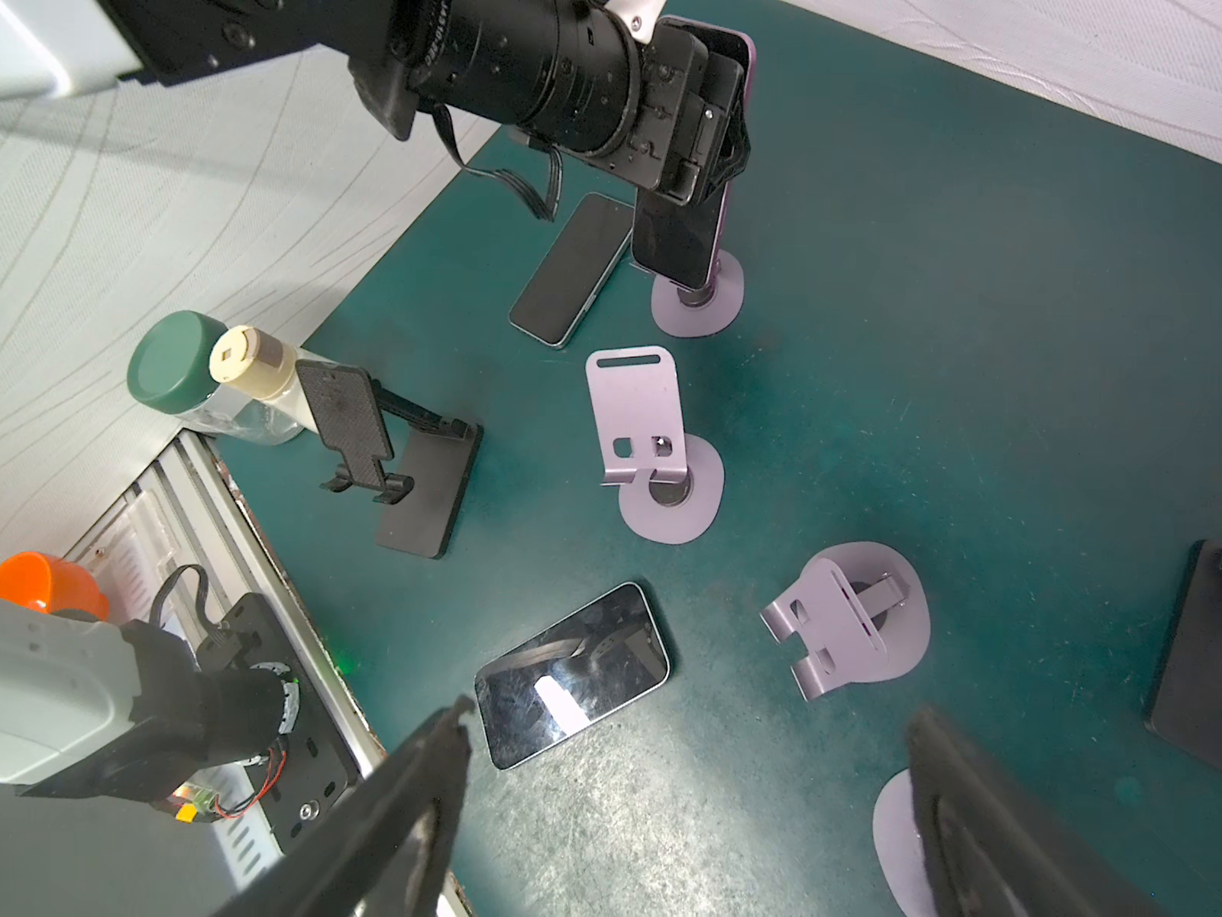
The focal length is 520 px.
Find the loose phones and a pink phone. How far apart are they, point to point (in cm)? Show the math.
Loose phones: pixel (573, 675), depth: about 37.1 cm
Pink phone: pixel (681, 239), depth: about 36.9 cm
Gap across the image: about 30.3 cm
Depth gap = 37.1 - 36.9 = 0.2 cm
Total distance = sqrt(gap across the image^2 + depth gap^2) = sqrt(30.3^2 + 0.2^2) = 30.3 cm
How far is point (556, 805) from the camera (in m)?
0.354
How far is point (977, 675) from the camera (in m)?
0.318
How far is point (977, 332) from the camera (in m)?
0.384
